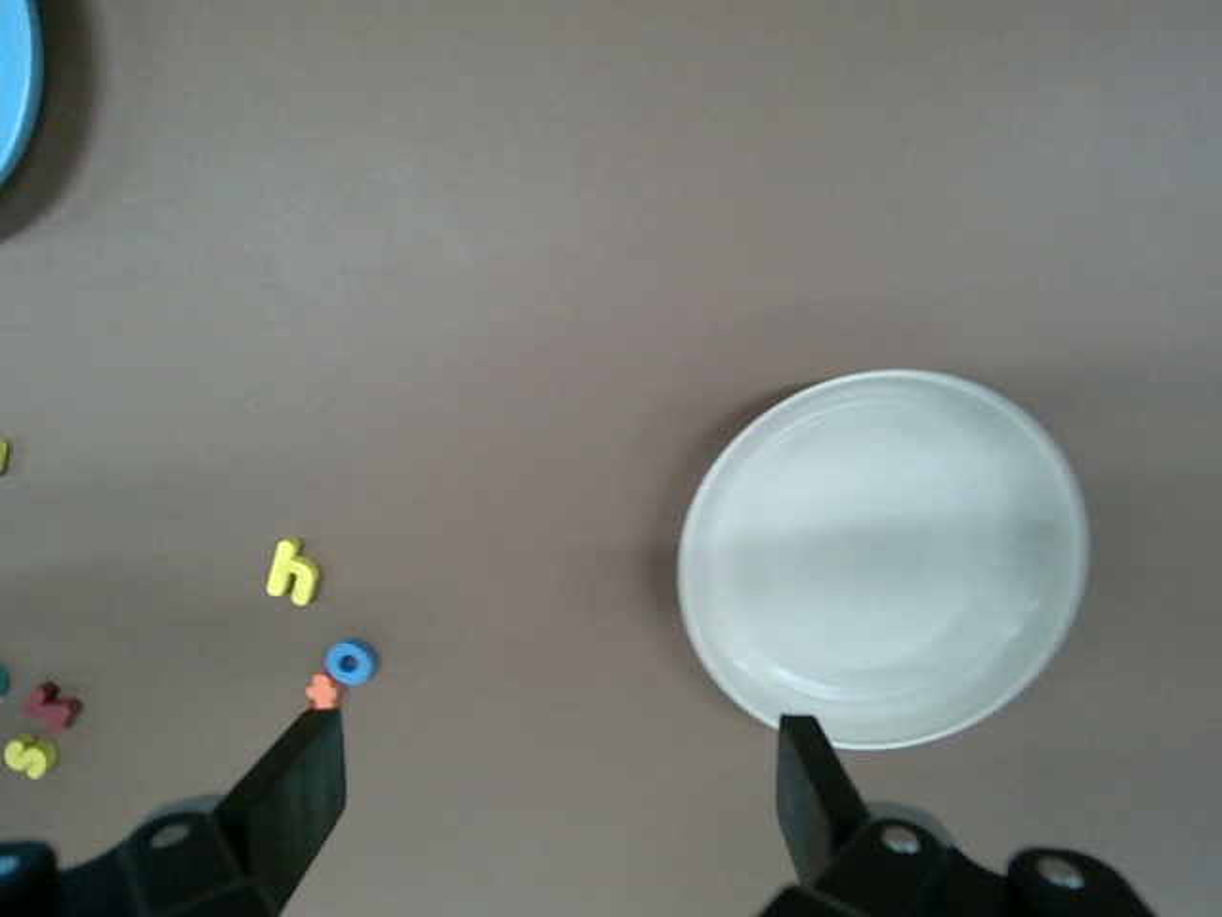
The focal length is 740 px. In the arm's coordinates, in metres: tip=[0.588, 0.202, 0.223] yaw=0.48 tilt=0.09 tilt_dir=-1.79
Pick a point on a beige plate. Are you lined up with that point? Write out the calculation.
Beige plate: pixel (883, 554)
Where the gripper would land: (617, 493)
Offset right in the image ≈ 0.139 m
Offset up in the image ≈ -0.032 m
Image right, in the arm's axes = (cos(yaw), sin(yaw)) = (cos(0.48), sin(0.48)) = (0.887, 0.462)
Image up, in the arm's axes = (-sin(yaw), cos(yaw)) = (-0.462, 0.887)
Move = offset right · image right + offset up · image up = 0.139 · (0.887, 0.462) + (-0.032) · (-0.462, 0.887) = (0.138, 0.036) m
New position = tip + move = (0.588, 0.202) + (0.138, 0.036) = (0.726, 0.238) m
Length of the move = √(0.138² + 0.036²) = 0.143 m
Lined up (within 0.02 m)? 0.143 ≥ 0.02, so no
